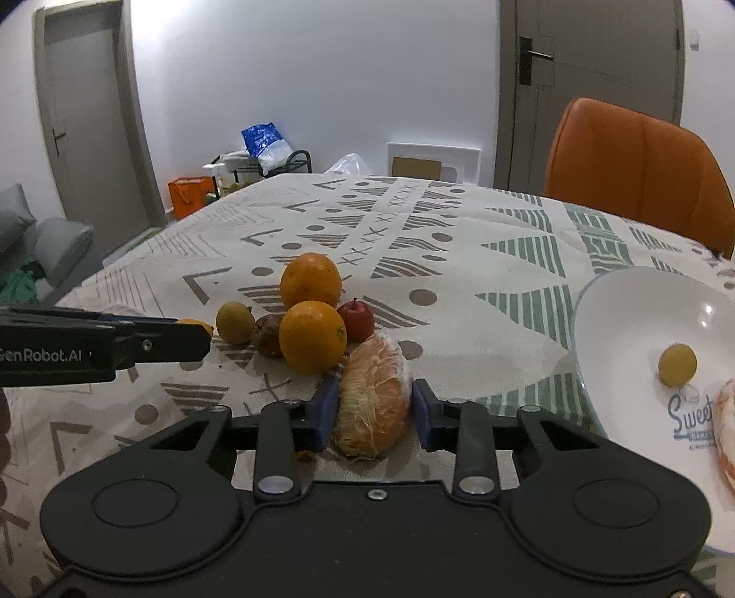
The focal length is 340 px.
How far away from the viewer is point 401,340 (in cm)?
20.8

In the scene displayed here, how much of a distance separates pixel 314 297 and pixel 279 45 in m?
1.972

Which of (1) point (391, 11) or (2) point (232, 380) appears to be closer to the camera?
(2) point (232, 380)

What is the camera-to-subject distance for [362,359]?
151 mm

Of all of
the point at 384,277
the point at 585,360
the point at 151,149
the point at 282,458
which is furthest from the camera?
the point at 151,149

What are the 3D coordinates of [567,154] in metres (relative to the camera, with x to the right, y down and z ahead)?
(0.337, -0.264, 0.499)

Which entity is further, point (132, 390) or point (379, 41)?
point (379, 41)

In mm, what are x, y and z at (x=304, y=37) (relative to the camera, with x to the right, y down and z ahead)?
(-389, -1422, 1391)

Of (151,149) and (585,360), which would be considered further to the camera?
(151,149)

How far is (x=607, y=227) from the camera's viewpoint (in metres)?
0.330

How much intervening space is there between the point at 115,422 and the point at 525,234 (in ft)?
1.197

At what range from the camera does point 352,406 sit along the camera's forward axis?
140 millimetres

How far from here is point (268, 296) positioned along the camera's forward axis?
24.3cm

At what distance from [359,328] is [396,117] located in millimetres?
1624

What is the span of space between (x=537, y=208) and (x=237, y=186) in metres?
1.979

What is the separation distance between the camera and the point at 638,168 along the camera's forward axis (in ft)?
1.666

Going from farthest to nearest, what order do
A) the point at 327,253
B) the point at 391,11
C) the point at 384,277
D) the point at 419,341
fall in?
the point at 391,11
the point at 327,253
the point at 384,277
the point at 419,341

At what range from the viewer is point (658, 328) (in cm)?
17.8

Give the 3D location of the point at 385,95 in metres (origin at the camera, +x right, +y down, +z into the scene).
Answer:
(0.039, -1.026, 1.474)

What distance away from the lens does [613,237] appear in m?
0.306

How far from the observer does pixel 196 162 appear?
2.129 metres

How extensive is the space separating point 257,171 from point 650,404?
81.69 inches

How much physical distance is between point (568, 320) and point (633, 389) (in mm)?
71
